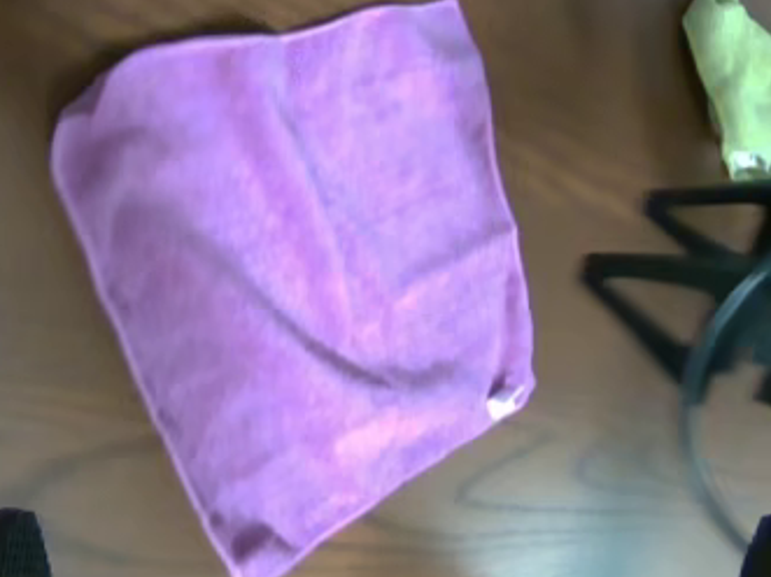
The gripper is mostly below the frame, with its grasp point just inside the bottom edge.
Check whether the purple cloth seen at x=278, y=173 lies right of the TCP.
no
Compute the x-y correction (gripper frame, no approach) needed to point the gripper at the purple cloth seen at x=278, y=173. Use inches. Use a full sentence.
The alignment correction needed for the purple cloth seen at x=278, y=173 in the gripper frame is 2.4 inches left and 2.3 inches down.
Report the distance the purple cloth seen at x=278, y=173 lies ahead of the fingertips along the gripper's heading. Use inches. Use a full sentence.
In the gripper's forward direction, the gap from the tips to the purple cloth seen at x=278, y=173 measures 13.2 inches.
